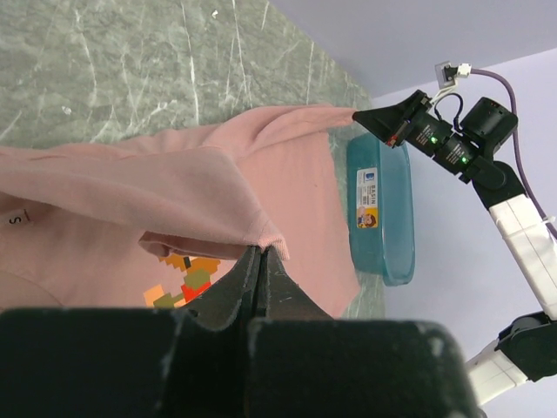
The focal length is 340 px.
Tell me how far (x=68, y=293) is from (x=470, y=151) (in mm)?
570

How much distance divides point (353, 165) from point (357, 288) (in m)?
0.273

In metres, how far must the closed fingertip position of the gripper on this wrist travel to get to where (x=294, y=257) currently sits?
0.409

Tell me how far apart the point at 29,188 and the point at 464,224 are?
2.845 feet

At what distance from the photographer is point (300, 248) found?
0.570 meters

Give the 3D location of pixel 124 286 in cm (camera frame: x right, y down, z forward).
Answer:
(-14.1, 7.0, 31.4)

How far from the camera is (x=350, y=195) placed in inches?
29.07

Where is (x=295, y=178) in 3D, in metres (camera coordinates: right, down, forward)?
(0.030, -0.054, 0.572)

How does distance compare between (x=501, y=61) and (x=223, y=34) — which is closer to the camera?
(x=223, y=34)

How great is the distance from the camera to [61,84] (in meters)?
0.283

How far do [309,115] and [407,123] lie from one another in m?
0.162

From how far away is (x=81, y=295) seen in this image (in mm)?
282

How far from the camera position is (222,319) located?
7.0 cm

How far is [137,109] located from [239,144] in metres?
0.138

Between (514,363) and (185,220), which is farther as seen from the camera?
(514,363)

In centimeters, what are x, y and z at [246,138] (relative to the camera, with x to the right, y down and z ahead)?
(-4.1, -9.8, 45.5)

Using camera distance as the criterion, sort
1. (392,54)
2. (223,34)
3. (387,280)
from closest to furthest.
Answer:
(223,34), (387,280), (392,54)

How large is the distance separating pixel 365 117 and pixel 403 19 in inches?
8.04

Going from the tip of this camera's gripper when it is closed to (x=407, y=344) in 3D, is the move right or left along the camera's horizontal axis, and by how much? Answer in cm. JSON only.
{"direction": "right", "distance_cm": 1.8}

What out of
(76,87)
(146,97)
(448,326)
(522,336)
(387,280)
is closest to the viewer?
(76,87)

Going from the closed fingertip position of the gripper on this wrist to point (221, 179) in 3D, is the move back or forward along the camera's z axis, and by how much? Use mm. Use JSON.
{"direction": "forward", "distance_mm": 33}

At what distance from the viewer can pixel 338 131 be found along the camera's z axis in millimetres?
744

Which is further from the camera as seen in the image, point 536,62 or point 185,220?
point 536,62

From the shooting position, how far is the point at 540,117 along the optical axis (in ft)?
2.456

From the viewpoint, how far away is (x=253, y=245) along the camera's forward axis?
0.144m

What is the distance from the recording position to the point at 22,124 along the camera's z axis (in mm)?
257

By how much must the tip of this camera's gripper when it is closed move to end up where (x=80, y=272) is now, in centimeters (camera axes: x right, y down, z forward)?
(-15.9, 3.3, 13.4)
